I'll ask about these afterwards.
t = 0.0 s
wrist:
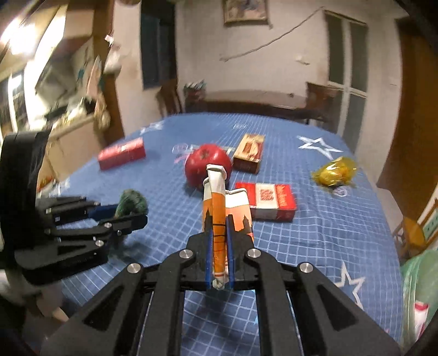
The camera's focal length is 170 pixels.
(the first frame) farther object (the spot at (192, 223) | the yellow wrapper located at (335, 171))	yellow wrapper located at (335, 171)
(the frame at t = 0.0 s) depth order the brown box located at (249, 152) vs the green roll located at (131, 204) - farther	brown box
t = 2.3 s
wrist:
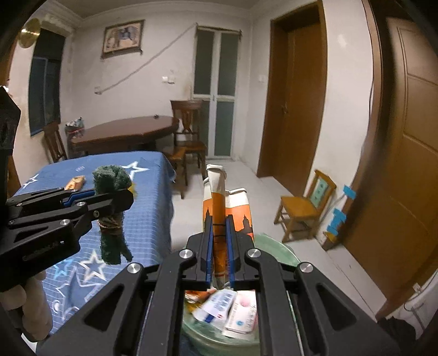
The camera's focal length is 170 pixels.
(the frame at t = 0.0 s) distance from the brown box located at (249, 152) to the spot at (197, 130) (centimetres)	27.0
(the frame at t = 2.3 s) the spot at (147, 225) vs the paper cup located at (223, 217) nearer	paper cup located at (223, 217)
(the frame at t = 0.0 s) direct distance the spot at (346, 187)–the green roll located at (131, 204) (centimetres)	36.8
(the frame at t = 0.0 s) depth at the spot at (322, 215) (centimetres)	22.0
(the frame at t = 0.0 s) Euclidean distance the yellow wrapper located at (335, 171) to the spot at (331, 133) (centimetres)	38.3
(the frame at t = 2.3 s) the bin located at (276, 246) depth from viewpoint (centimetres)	30.7
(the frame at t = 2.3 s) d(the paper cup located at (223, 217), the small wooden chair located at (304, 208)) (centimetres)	119.0
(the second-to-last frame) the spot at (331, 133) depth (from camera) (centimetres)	53.0
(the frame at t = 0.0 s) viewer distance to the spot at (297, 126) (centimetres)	56.5
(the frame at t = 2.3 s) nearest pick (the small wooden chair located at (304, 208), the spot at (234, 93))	small wooden chair located at (304, 208)
